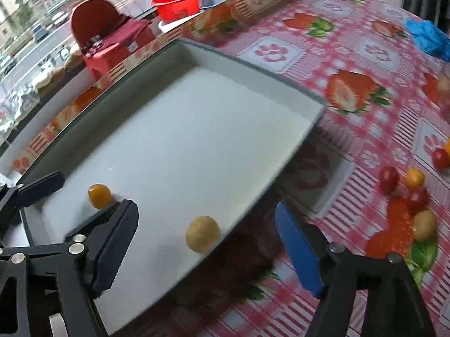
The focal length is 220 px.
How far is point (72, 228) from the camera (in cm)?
19.1
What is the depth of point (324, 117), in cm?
20.9
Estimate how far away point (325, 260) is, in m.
0.07
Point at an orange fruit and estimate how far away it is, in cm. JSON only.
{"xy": [99, 195], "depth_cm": 18.5}
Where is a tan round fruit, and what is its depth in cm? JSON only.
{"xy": [203, 233], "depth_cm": 15.1}
